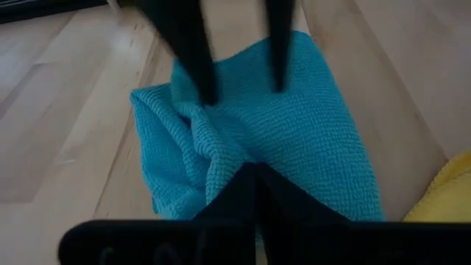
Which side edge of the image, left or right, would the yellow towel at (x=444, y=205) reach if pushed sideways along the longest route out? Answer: left
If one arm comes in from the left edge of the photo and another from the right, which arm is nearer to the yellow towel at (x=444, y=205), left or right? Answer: right
